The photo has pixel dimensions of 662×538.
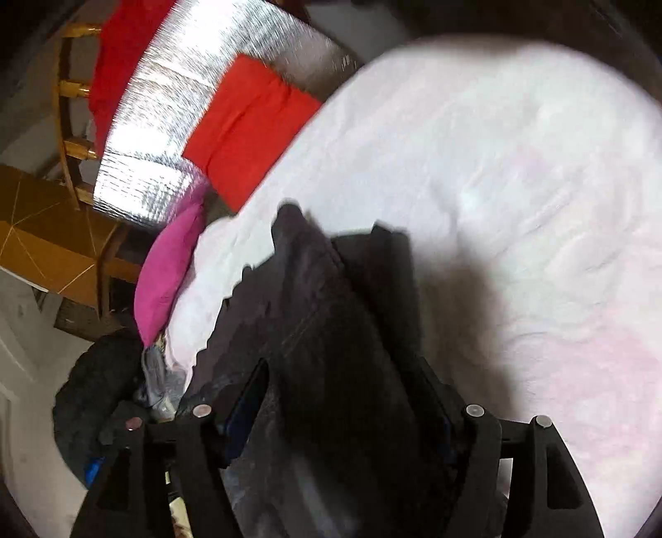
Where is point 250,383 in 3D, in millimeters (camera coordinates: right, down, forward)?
(-32, 35, 88)

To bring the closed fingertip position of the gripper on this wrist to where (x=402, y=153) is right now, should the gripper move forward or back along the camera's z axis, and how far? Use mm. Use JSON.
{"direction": "forward", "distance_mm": 52}

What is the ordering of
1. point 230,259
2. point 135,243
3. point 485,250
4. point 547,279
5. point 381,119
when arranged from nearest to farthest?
point 547,279 → point 485,250 → point 381,119 → point 230,259 → point 135,243

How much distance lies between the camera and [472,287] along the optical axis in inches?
4.46

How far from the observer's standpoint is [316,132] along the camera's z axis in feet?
1.207

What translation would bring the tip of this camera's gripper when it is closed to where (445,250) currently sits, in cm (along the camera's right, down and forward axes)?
(6.0, -5.9, 0.1)

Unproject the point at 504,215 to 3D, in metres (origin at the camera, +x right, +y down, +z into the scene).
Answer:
(0.089, -0.039, 0.107)

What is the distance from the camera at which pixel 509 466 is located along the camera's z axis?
0.223 ft

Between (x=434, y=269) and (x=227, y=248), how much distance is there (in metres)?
0.499

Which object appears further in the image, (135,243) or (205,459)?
(135,243)

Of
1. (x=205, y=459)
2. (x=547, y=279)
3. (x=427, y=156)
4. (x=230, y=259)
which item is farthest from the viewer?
(x=230, y=259)

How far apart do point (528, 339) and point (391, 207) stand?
0.127 meters

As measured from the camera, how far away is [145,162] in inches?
24.59

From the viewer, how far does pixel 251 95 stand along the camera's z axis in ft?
1.573

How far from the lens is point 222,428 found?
65 millimetres

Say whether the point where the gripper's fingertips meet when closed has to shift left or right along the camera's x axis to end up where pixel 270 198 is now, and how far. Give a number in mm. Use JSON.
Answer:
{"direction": "left", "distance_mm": 112}

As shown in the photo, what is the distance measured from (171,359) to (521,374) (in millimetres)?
872

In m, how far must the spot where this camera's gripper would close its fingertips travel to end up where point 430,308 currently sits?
0.057

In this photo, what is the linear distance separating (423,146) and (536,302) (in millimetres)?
143

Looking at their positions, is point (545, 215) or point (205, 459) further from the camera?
point (545, 215)

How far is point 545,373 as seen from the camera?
0.074m

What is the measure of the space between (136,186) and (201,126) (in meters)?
0.374

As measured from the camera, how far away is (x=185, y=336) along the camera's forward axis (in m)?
0.598

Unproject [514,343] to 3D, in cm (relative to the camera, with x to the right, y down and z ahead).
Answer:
(7.8, 2.3, 8.9)

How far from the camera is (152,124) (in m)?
0.532

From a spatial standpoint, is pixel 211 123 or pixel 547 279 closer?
pixel 547 279

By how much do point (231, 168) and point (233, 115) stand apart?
0.506 ft
